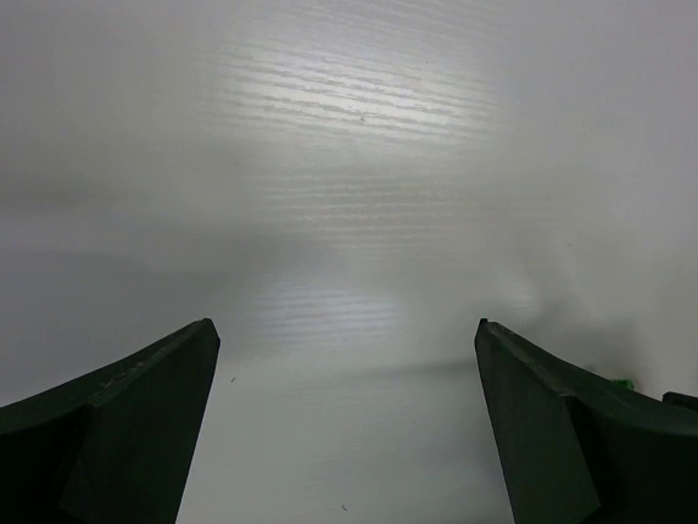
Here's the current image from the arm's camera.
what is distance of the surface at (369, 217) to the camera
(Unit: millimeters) It's 231 mm away.
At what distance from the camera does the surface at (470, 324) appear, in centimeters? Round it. Around 27 cm.
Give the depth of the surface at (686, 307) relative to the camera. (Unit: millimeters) It's about 335 mm away.
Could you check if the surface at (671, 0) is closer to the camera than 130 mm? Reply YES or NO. NO
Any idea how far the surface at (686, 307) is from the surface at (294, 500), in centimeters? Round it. It's about 30 cm.
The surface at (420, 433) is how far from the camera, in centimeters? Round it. 29 cm.
